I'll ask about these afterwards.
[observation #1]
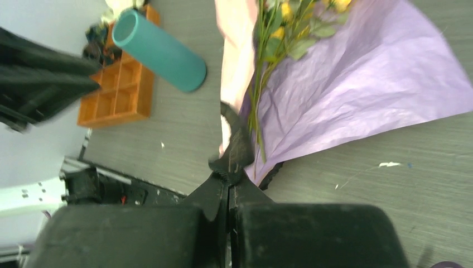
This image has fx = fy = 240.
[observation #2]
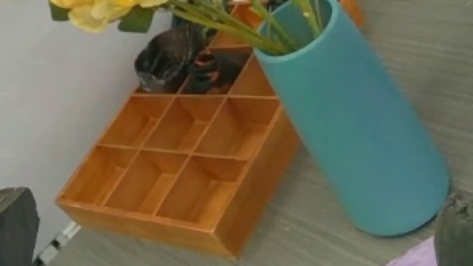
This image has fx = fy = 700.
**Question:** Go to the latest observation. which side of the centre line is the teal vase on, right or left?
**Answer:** Right.

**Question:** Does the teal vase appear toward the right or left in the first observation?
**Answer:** Left.

